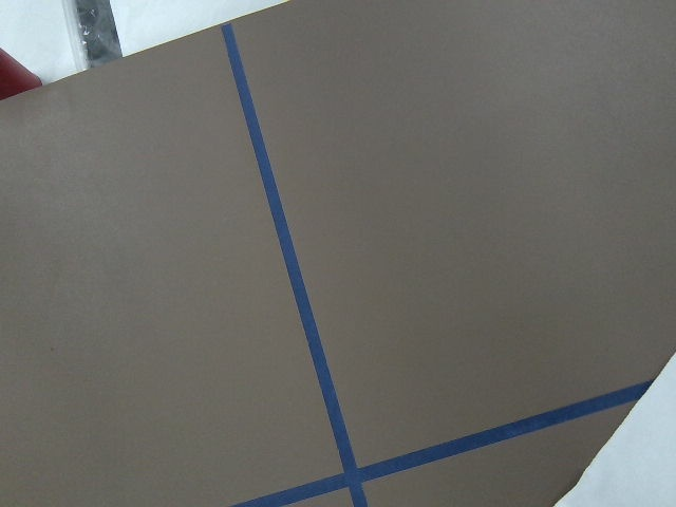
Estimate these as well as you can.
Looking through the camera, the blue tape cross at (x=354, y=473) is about 0.360 m away.
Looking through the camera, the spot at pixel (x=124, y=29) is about 0.510 m away.
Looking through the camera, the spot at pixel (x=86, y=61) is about 0.507 m away.
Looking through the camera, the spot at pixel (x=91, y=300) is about 0.407 m away.
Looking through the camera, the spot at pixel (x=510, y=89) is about 0.405 m away.
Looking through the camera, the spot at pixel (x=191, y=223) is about 0.411 m away.
